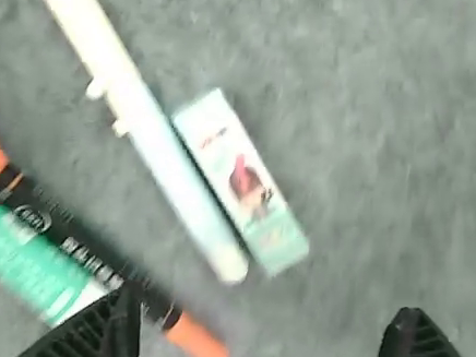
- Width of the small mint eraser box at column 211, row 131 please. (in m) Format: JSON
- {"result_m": 0.017}
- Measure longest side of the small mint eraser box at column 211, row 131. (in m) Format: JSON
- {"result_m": 0.063}
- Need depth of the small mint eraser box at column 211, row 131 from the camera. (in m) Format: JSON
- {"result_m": 0.147}
